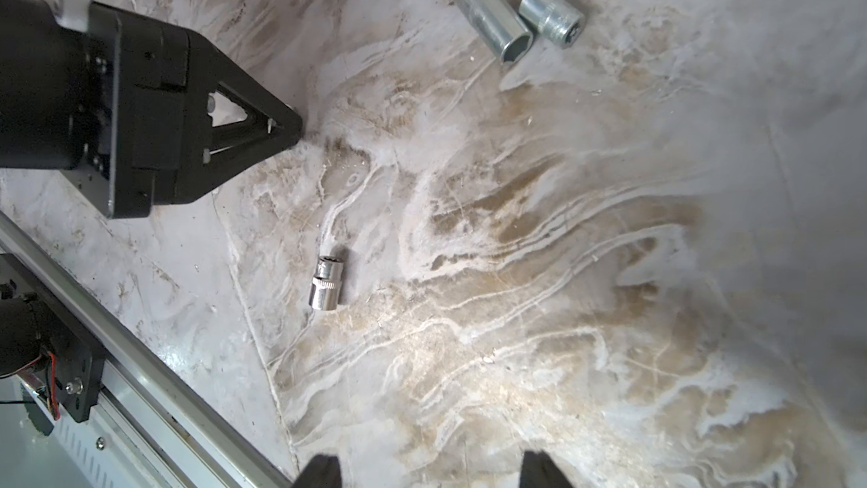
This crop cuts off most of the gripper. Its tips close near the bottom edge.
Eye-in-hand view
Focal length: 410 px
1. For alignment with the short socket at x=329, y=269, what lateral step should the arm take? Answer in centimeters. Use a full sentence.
Compared with the fingertips, the short socket at x=329, y=269 sits off to the side by 5.7 centimeters to the left.
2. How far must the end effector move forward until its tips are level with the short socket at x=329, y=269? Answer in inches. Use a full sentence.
Looking down the gripper's axis, the fingertips are behind the short socket at x=329, y=269 by 5.0 inches.
